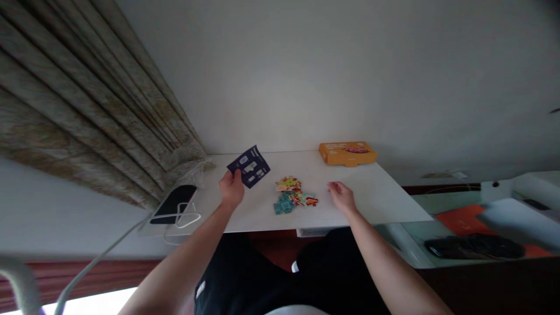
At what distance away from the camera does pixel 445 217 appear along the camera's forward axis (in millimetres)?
690

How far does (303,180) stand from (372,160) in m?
0.360

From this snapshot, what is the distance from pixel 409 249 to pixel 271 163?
767mm

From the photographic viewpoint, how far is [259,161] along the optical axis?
464 mm

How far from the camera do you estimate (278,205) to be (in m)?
0.455

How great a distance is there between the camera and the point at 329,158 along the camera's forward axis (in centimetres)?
60.8

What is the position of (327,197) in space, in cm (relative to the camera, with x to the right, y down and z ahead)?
(17.9, 19.1, 49.2)

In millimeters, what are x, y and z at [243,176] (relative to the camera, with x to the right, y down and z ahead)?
(-109, 79, 440)

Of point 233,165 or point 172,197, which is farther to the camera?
point 172,197

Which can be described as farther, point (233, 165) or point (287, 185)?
point (287, 185)

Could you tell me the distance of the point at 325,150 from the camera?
0.646 metres

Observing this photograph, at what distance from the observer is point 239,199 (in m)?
0.375

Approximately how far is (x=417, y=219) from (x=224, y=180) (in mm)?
603

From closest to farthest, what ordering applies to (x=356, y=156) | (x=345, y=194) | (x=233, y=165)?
1. (x=233, y=165)
2. (x=345, y=194)
3. (x=356, y=156)

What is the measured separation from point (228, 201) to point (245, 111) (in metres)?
0.505

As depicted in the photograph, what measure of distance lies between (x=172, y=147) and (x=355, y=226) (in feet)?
2.359

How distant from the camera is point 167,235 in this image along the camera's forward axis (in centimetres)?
39.3

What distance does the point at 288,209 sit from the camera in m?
0.452

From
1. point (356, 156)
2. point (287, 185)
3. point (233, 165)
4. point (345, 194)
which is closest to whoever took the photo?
point (233, 165)

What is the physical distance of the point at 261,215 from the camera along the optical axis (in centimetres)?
45.1

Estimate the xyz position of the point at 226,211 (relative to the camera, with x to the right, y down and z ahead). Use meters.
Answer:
(-0.126, 0.176, 0.336)

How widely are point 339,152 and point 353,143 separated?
0.133 m

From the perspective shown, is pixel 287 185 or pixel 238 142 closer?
pixel 287 185
